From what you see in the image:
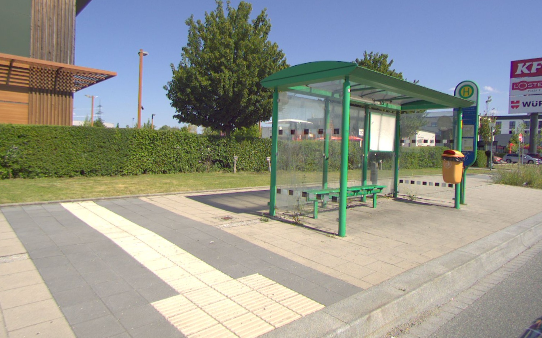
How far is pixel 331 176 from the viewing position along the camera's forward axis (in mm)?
13361

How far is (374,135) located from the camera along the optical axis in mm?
8705

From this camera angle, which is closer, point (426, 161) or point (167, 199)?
point (167, 199)

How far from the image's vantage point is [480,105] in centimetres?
880

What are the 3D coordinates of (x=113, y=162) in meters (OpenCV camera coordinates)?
(-4.79, -0.19, 10.56)

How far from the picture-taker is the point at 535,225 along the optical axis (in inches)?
274

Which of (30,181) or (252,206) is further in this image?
(30,181)

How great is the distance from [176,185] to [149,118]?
5545cm

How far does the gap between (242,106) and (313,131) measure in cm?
714

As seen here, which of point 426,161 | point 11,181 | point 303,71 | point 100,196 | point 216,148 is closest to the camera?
point 303,71

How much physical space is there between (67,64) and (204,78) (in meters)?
6.32

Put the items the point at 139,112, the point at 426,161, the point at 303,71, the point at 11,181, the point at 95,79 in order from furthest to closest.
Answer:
the point at 426,161, the point at 139,112, the point at 95,79, the point at 11,181, the point at 303,71

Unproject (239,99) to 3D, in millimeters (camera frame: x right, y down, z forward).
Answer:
(-1092, -2349, 12308)

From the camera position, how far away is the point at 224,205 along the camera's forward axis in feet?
23.5

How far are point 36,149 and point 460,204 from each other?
1081cm

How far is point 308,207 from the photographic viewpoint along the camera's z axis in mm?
7324

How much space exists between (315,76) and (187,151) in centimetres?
789

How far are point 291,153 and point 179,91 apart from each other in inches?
219

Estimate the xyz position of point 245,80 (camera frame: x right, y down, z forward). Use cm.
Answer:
(-86, -285, 1174)

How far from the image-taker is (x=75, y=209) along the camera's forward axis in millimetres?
6041

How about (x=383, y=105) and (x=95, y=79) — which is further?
(x=95, y=79)

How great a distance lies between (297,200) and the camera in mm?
7044

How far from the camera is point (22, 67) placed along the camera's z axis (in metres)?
13.7
